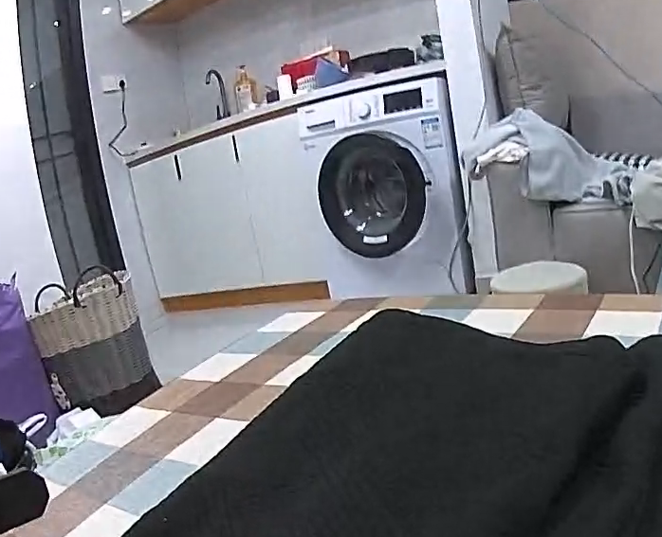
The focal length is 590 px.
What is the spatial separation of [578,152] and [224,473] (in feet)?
5.91

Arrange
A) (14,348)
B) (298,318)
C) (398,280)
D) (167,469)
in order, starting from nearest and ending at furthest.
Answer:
(167,469), (298,318), (14,348), (398,280)

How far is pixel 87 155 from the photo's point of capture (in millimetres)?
3069

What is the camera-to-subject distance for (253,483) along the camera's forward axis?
0.32 metres

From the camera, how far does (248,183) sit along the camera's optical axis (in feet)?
9.19

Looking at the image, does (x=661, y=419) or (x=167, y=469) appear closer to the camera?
(x=661, y=419)

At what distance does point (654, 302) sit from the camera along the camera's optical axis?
0.52 metres

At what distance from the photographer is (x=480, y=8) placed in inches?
81.84

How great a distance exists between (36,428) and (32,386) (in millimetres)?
132

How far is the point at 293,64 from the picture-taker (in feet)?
9.02

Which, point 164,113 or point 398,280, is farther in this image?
point 164,113

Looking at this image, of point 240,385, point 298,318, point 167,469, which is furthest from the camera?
point 298,318

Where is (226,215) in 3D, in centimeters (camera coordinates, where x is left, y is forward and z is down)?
(53.7, 294.2, -28.2)

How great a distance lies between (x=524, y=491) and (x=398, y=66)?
2.34 meters

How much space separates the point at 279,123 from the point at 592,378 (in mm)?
2446

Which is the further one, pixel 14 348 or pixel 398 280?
pixel 398 280

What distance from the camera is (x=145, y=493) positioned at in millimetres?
378

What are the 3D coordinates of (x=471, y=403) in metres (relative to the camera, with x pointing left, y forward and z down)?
(-0.087, 0.346, 0.084)

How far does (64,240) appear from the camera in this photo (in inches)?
116.59

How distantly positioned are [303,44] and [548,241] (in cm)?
192.9

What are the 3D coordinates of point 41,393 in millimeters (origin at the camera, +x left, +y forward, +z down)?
(945, 1674, 335)

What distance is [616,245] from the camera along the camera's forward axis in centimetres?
164.8

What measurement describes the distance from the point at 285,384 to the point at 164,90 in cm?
333.8
